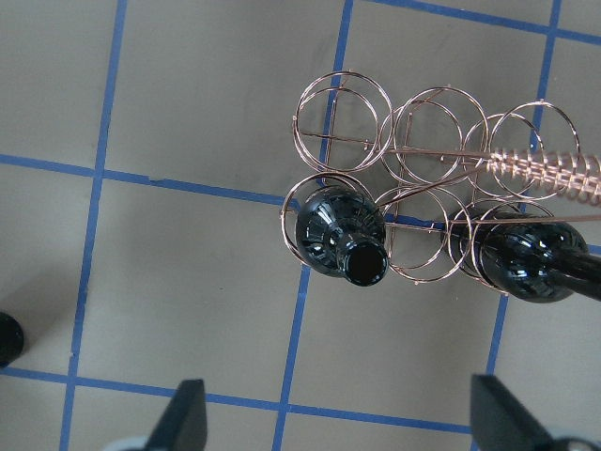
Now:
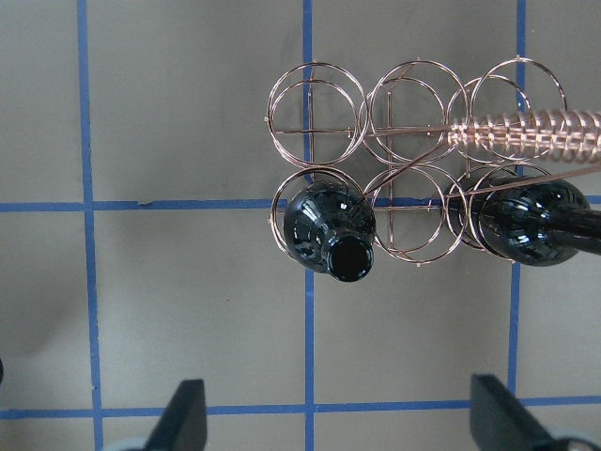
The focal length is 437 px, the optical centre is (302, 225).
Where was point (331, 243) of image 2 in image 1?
[349, 246]
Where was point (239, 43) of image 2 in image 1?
[275, 40]
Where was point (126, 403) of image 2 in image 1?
[102, 374]
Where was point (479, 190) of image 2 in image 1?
[485, 220]
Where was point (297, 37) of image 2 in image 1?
[331, 44]
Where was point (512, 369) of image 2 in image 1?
hidden
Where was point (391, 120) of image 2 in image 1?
[408, 140]
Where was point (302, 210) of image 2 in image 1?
[317, 212]
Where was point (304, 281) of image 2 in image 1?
[299, 281]
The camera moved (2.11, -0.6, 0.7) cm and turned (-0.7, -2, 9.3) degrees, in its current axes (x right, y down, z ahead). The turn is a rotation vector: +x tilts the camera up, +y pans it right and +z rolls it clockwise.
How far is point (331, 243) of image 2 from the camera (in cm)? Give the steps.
Match in image 1: (349, 246)
Lens distortion: small
Without the rotation = (349, 246) rotated by (0.7, 2, -9.3) degrees = (367, 232)
Shift in x = 367 - 331 = 36 px
Pixels from centre = 367 - 302 = 65 px
Depth = (focal length · move right - pixels from centre · move ahead) / shift = (437 · 2.11 - 65 · 0.7) / 36 = (922.07 - 45.5) / 36 = 876.57 / 36 = 24.3 cm
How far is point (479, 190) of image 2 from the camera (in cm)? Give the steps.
Match in image 1: (485, 220)
Lens distortion: small
Without the rotation = (485, 220) rotated by (0.7, 2, -9.3) degrees = (500, 183)
Shift in x = 500 - 479 = 21 px
Pixels from centre = 500 - 302 = 198 px
Depth = (focal length · move right - pixels from centre · move ahead) / shift = (437 · 2.11 - 198 · 0.7) / 21 = (922.07 - 138.6) / 21 = 783.47 / 21 = 37.3 cm
